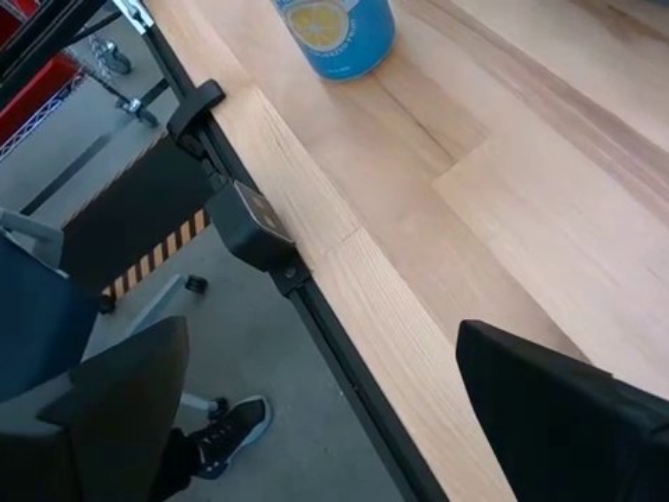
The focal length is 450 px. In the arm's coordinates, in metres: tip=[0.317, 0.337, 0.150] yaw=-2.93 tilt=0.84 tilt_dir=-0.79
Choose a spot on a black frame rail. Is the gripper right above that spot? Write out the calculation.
Black frame rail: at (325, 332)
Spot straight below the gripper: (455, 368)
Offset right in the image ≈ -0.076 m
Offset up in the image ≈ 0.024 m
Image right, in the arm's axes = (cos(yaw), sin(yaw)) = (cos(-2.93), sin(-2.93)) = (-0.978, -0.210)
Image up, in the arm's axes = (-sin(yaw), cos(yaw)) = (0.210, -0.978)
Move = offset right × image right + offset up × image up = -0.076 × (-0.978, -0.210) + 0.024 × (0.210, -0.978) = (0.079, -0.008) m
New position = tip + move = (0.317, 0.337) + (0.079, -0.008) = (0.396, 0.329) m
Length of the move = √(0.079² + (-0.008)²) = 0.079 m
Lined up (within 0.02 m)? 0.079 ≥ 0.02, so no
